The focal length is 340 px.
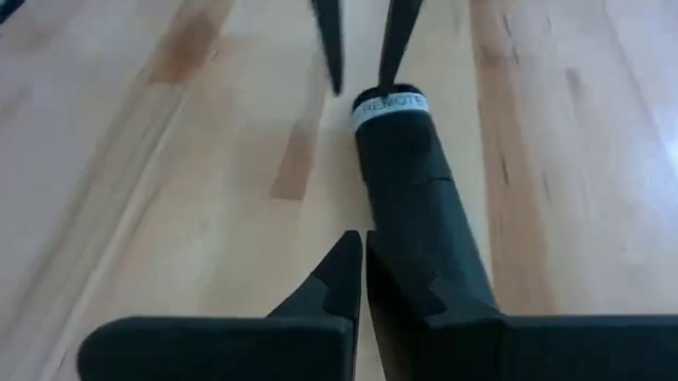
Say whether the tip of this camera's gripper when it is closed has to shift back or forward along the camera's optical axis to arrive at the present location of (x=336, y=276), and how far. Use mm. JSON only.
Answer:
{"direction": "back", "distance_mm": 36}

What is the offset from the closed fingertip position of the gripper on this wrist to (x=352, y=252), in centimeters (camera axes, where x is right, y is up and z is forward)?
(-0.6, 0.3, -2.1)

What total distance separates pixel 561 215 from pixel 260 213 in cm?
15.3

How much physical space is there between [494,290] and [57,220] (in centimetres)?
23.3

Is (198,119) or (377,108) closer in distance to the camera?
(377,108)

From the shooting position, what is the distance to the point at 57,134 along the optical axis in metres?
0.225

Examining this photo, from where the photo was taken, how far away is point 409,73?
0.742ft

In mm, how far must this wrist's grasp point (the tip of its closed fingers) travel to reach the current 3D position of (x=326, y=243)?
65

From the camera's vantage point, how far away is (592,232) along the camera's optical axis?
16.4 cm

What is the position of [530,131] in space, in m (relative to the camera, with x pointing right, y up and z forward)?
(0.111, 0.034, 0.195)

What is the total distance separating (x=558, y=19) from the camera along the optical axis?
241 millimetres

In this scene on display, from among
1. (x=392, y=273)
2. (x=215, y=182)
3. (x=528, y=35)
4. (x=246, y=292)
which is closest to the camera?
(x=392, y=273)

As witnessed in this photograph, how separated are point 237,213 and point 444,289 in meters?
0.139

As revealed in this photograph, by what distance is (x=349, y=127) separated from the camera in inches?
8.19

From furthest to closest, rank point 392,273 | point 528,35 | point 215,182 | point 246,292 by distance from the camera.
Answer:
point 528,35, point 215,182, point 246,292, point 392,273

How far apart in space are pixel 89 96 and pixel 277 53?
0.447ft

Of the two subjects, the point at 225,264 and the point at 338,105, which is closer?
the point at 225,264

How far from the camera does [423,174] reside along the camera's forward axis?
16.2 cm

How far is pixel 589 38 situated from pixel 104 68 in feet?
1.134

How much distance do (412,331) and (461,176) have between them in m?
0.138

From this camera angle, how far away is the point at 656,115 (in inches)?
7.60

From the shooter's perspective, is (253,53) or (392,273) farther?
(253,53)

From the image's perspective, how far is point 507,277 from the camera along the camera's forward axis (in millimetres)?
157

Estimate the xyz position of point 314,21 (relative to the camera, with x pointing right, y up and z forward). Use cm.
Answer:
(-1.7, 13.1, 26.4)

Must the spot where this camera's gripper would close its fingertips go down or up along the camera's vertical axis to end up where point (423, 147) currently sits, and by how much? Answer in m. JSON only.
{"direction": "up", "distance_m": 0.040}

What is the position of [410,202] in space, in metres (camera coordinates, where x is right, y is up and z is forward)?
(0.034, -0.005, 0.156)

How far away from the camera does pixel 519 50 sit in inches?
9.00
